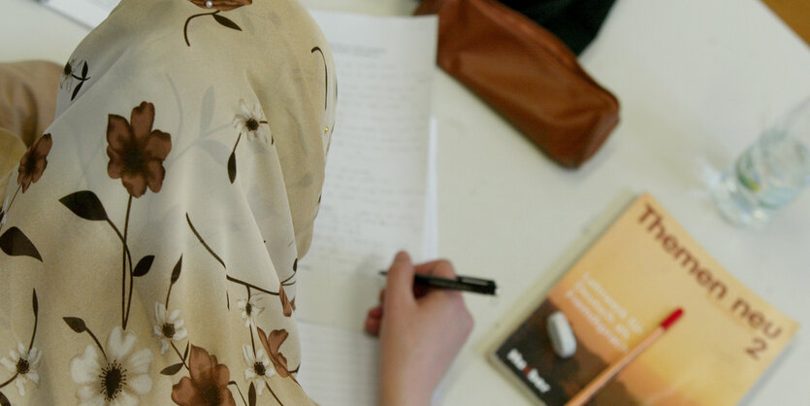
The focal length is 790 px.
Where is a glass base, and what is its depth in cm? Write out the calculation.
Position in the image: (738, 203)
Edges: (718, 183), (761, 226)
Apparent size = sqrt((761 - 718)^2 + (226 - 183)^2) = 61 px
Physical size: about 6.2 cm
Distance from the camera = focal length * physical size / apparent size = 790 * 6.2 / 61 = 80.3 cm
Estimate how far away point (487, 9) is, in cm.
79.2
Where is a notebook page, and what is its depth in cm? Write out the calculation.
Position in the image: (376, 142)
Edges: (363, 272), (388, 17)
Apparent size = sqrt((388 - 363)^2 + (272 - 17)^2) = 256 px
Physical size: about 25.6 cm
Distance from the camera = focal length * physical size / apparent size = 790 * 25.6 / 256 = 79.0 cm
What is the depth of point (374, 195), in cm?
77.1
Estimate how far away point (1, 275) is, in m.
0.47
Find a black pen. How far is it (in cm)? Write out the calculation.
Position in the image: (455, 283)
Edges: (379, 273), (497, 287)
Apparent size = sqrt((497 - 379)^2 + (287 - 273)^2) = 119 px
Physical size: about 10.5 cm
Distance from the camera = focal length * physical size / apparent size = 790 * 10.5 / 119 = 69.7 cm
